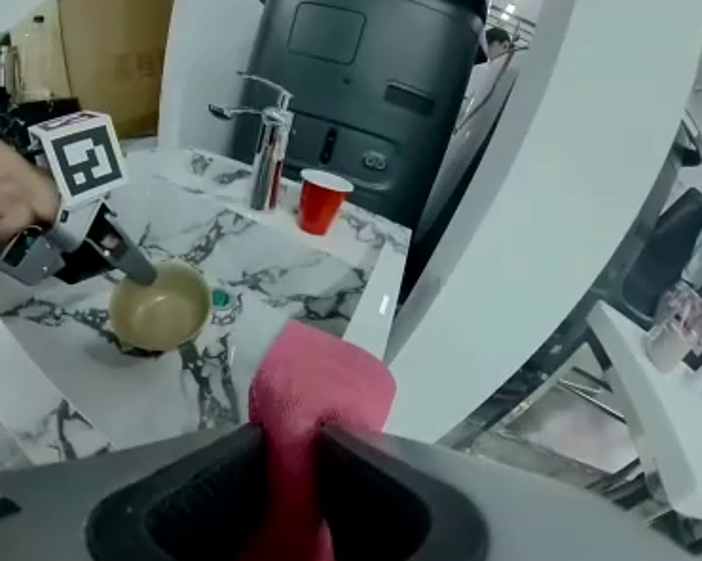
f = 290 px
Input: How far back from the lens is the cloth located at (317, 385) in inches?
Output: 4.4 inches.
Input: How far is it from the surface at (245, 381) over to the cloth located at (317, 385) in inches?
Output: 9.6 inches.
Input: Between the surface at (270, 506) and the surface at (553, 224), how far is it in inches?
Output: 18.2 inches.
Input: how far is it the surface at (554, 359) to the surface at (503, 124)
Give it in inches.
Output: 22.8 inches.
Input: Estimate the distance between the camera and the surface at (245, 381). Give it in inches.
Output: 12.3 inches.
